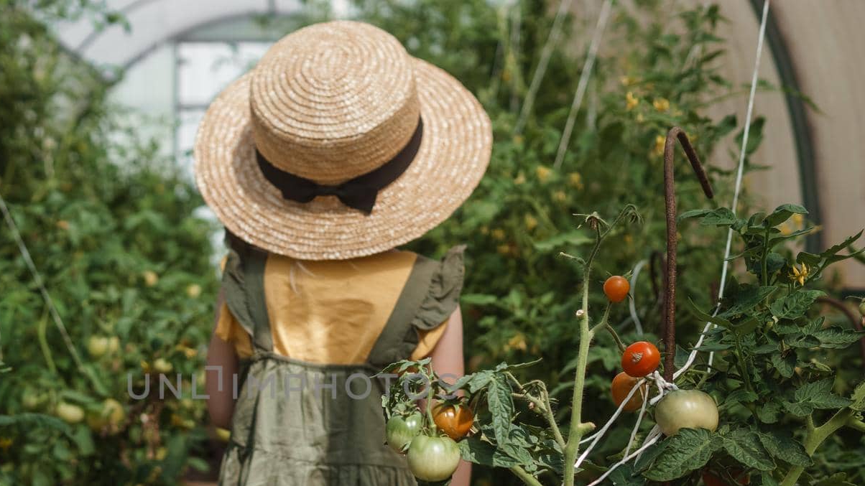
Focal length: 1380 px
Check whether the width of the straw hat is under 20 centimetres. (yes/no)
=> No
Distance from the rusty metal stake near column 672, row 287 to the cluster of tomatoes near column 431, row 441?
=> Roughly 26 centimetres
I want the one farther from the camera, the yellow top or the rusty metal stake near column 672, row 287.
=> The yellow top
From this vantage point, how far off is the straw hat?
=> Roughly 159 centimetres
